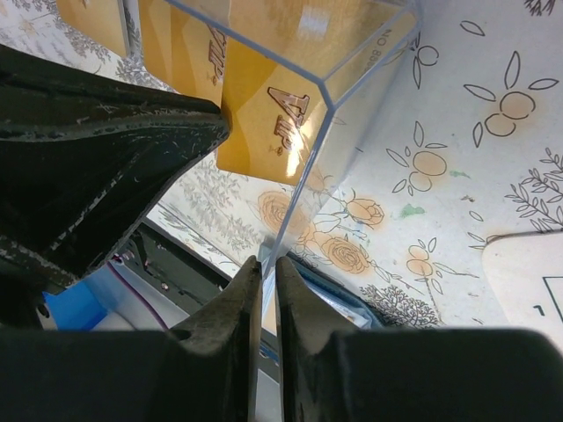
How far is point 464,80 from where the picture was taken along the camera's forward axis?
12.3 centimetres

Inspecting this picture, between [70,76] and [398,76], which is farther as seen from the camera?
[398,76]

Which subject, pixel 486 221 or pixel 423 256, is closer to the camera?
pixel 486 221

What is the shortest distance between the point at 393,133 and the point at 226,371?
0.117 meters

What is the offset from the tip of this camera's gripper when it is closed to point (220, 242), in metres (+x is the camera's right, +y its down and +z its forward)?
(-0.043, 0.004, 0.145)

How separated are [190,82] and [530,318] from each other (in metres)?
0.191

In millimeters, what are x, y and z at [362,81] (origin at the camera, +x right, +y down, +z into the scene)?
(28, -45, 133)

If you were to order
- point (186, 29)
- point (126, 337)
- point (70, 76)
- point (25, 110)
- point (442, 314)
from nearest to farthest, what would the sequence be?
1. point (126, 337)
2. point (25, 110)
3. point (70, 76)
4. point (186, 29)
5. point (442, 314)

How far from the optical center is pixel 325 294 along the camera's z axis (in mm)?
240

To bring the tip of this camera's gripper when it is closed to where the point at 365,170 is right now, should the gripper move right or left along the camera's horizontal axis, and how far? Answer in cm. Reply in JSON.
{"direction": "right", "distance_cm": 4.2}

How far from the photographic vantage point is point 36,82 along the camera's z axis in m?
0.098

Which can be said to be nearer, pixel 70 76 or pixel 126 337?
pixel 126 337

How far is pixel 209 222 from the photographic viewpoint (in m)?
0.286

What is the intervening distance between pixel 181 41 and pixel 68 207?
9.9cm

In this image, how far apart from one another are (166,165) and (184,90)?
0.241ft

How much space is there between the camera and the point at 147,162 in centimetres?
12.9

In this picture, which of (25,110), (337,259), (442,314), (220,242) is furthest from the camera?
(220,242)

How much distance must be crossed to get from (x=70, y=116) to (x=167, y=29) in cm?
9.9

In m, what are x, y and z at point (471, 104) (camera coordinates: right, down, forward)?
(0.062, -0.035, 0.127)

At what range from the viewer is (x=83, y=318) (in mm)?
747

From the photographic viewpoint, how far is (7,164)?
0.320 ft

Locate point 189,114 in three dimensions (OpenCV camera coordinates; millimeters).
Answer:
(-32, -34, 132)

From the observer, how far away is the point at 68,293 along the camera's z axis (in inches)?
27.94

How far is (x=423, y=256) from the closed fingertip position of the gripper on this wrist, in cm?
8.0

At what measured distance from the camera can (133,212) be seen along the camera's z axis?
139 mm

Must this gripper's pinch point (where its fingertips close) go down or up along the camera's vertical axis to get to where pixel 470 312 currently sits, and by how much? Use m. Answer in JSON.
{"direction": "down", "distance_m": 0.030}

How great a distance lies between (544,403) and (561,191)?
0.403ft
